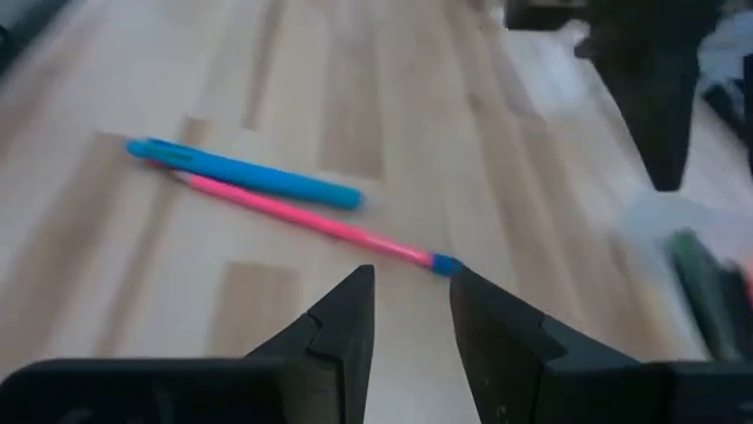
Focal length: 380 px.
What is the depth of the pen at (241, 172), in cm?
21.2
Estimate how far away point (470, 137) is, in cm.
32.6
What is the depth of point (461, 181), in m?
0.289
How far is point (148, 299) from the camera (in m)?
0.176
